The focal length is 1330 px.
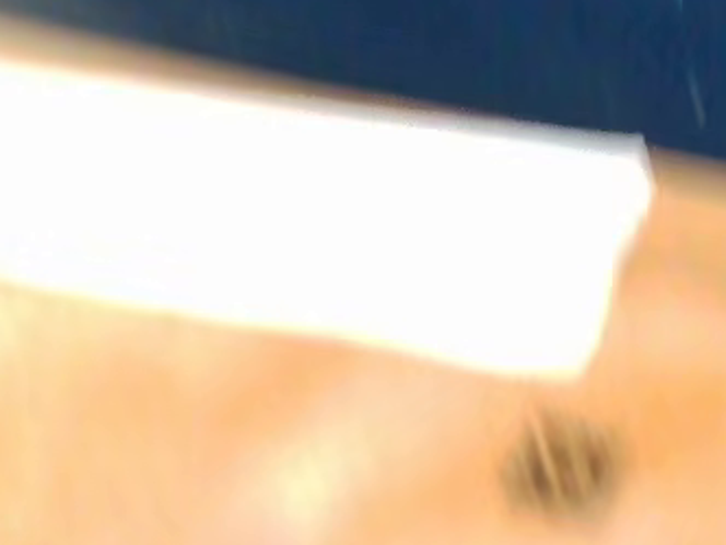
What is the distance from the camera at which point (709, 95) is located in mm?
398

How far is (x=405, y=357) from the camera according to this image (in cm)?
34.5

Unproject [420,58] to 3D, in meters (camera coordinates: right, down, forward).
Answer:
(0.018, -0.067, 0.424)

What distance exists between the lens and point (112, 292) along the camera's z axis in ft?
1.211

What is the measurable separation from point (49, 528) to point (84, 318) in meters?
0.060

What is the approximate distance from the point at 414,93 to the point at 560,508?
0.153m

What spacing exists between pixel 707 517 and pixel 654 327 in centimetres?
5.1

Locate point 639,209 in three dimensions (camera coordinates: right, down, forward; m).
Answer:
(0.073, -0.017, 0.355)

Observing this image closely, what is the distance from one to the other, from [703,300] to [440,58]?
0.420 ft

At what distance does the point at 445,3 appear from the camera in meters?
0.434

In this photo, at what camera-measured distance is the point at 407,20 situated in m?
0.432

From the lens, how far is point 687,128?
1.288 ft

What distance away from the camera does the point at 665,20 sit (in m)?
0.415

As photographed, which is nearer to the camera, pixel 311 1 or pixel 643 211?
pixel 643 211

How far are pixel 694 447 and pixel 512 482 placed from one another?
4.4 centimetres

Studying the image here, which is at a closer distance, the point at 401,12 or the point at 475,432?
the point at 475,432

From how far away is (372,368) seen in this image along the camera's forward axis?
0.345 meters

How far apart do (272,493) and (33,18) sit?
20.9cm

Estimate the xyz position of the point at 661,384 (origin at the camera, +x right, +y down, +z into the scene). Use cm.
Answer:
(7.4, 2.8, 32.9)

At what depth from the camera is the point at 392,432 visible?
335mm
